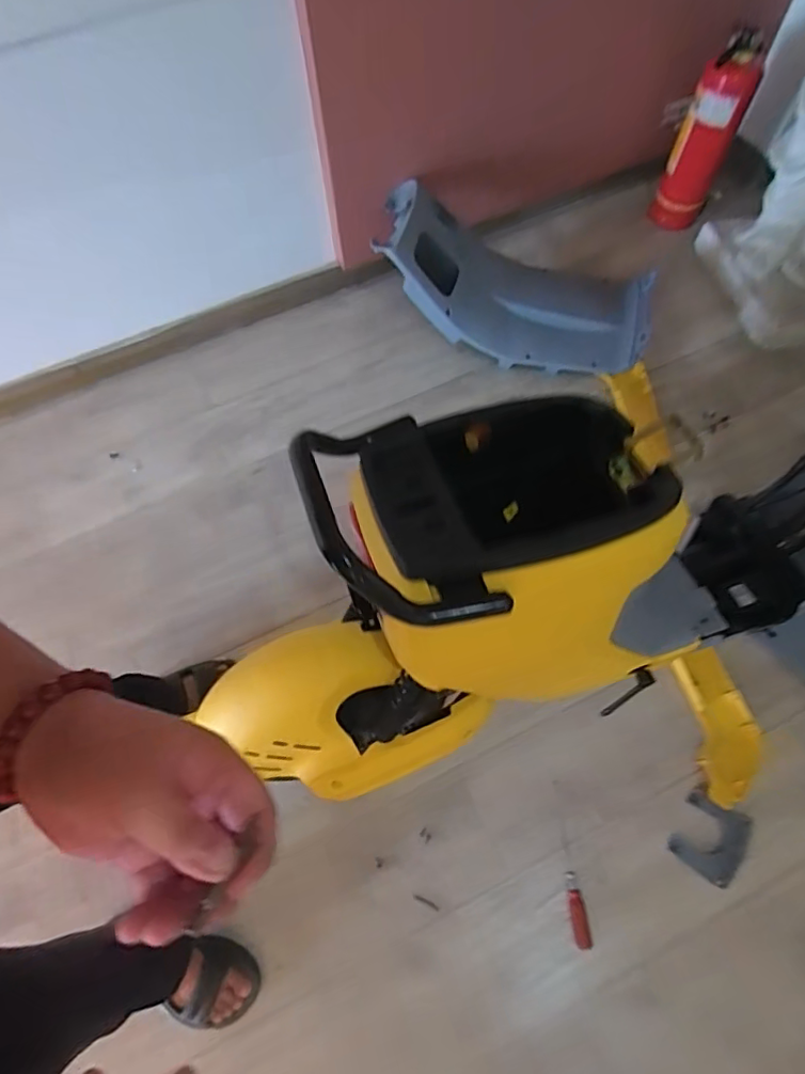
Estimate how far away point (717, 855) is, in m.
1.040
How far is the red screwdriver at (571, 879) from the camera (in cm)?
104.5
